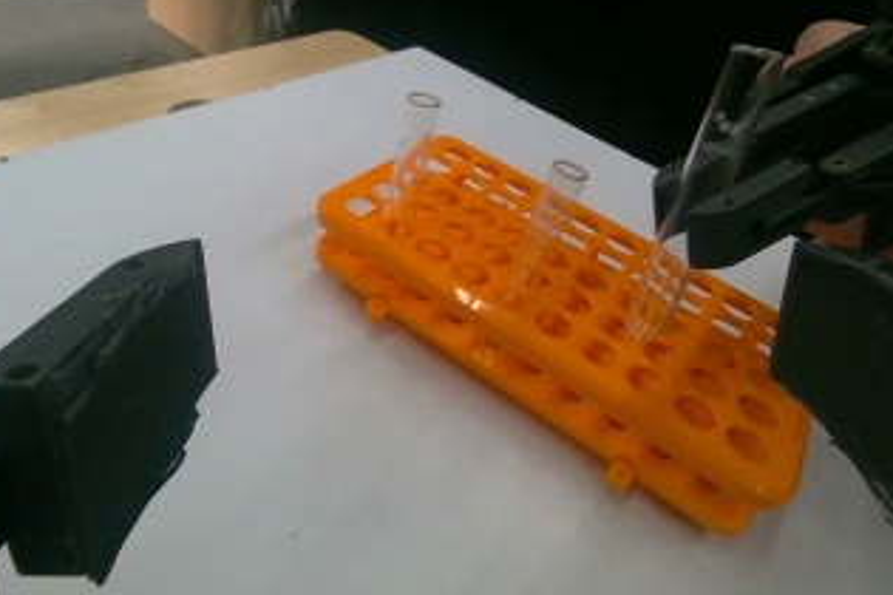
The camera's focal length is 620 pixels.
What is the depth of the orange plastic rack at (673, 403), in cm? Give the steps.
True span ≈ 24.2 cm
Opposite edges: (326, 194), (802, 458)
Span in the image = sqrt((802 - 326)^2 + (458 - 194)^2) = 544 px
Distance from the camera = focal length * true span / span in the image = 620 * 24.2 / 544 = 27.6 cm
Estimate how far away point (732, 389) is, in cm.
26.9
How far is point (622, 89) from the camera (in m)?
1.12
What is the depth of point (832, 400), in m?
0.08
